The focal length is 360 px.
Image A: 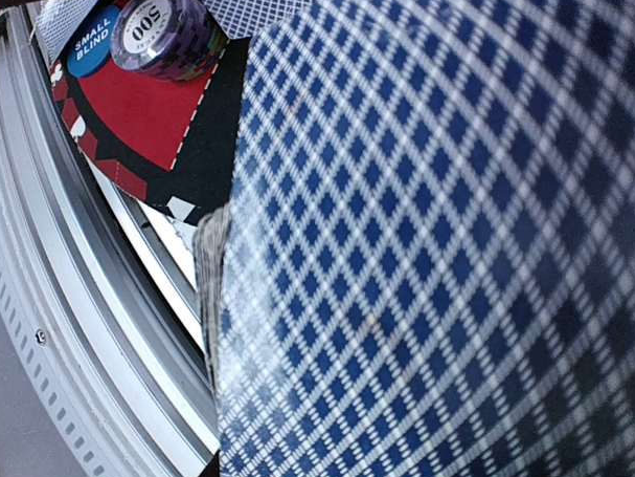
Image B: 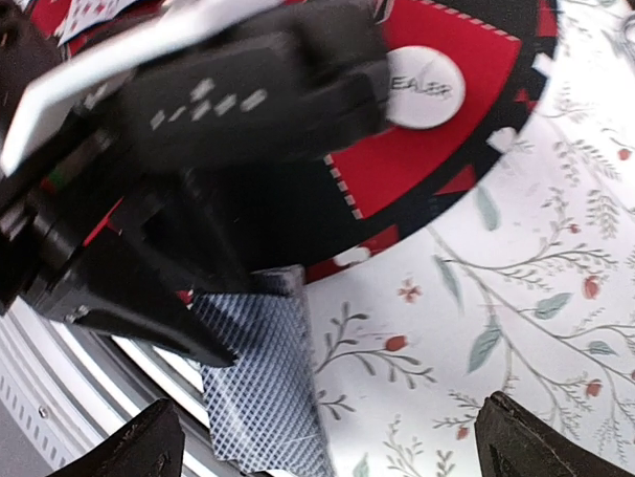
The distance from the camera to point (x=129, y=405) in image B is 18 cm.
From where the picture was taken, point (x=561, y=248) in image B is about 15 cm away.
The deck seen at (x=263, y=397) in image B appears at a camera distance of 15 cm.
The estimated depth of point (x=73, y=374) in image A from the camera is 16 cm.
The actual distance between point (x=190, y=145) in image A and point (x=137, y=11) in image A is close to 6 cm.
